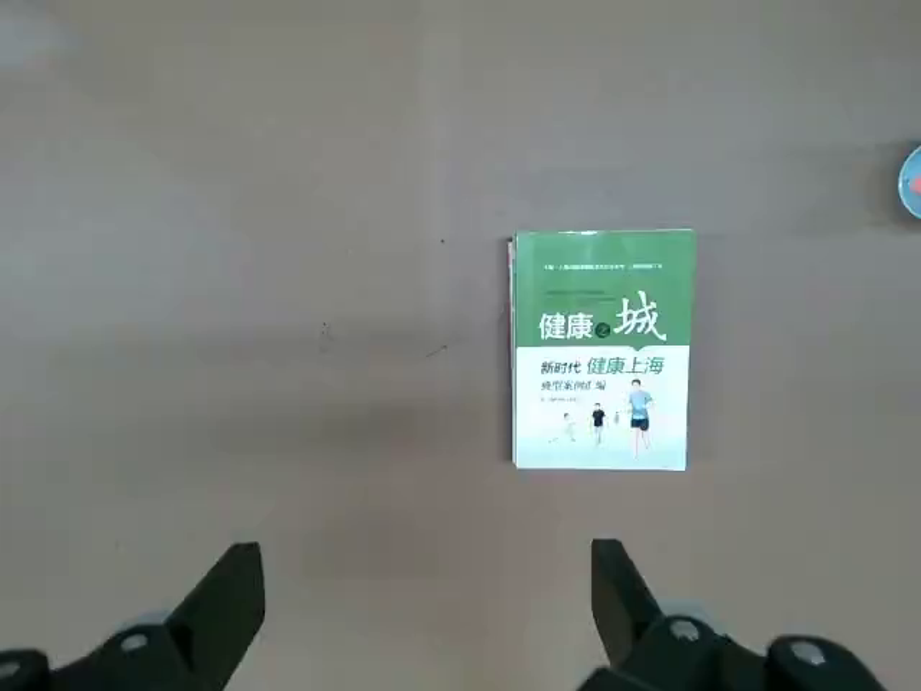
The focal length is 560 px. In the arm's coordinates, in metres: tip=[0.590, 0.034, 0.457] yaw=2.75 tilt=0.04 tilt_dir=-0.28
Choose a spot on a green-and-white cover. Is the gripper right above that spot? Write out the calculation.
Green-and-white cover: pixel (602, 313)
Where the gripper would land: (474, 348)
Error right in the image ~ 0.127 m
Error up in the image ~ 0.041 m
Image right, in the arm's axes = (cos(yaw), sin(yaw)) = (cos(2.75), sin(2.75)) = (-0.924, 0.382)
Image up, in the arm's axes = (-sin(yaw), cos(yaw)) = (-0.382, -0.924)
Move = error right * image right + error up * image up = 0.127 * (-0.924, 0.382) + 0.041 * (-0.382, -0.924) = (-0.133, 0.011) m
Goal = tip + move = (0.590, 0.034) + (-0.133, 0.011) = (0.457, 0.045) m
Length of the move = sqrt((-0.133)**2 + 0.011**2) = 0.133 m
Lined up (within 0.02 m)? 0.133 >= 0.02, so no
